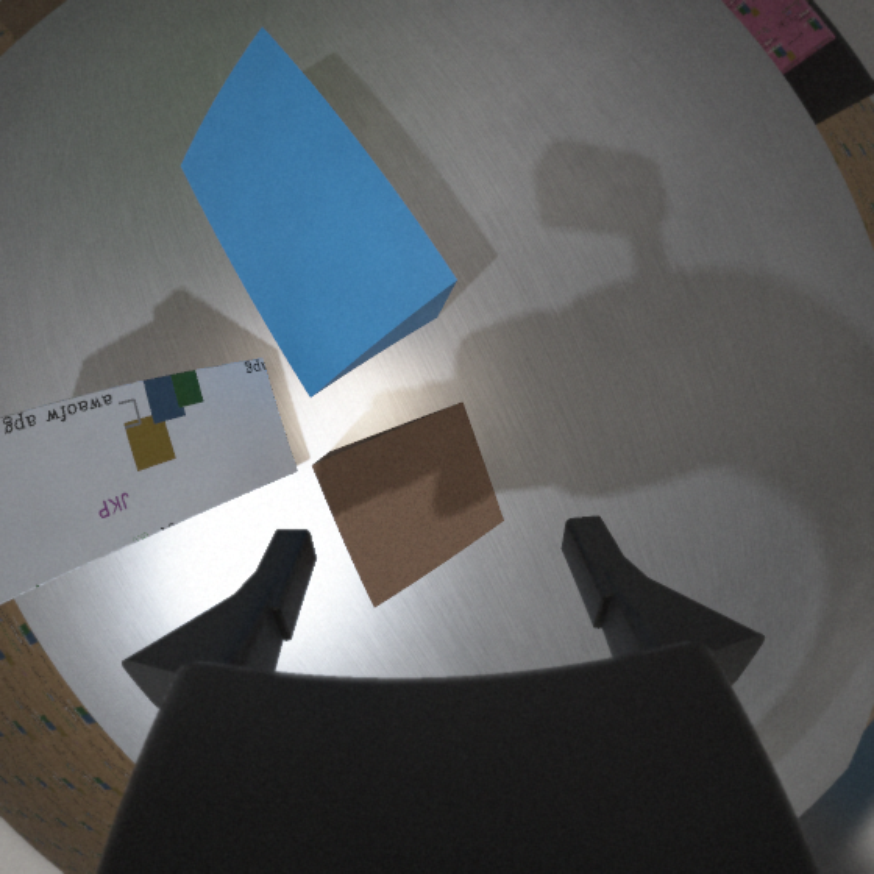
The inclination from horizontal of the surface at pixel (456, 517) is 32 degrees.
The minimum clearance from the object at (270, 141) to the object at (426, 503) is 1 in.
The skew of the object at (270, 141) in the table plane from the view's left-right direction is 58 degrees.
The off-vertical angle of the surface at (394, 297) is 49 degrees.
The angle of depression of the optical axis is 82 degrees.
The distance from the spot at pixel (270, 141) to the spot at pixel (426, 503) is 6 in.
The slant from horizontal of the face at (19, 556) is 52 degrees.
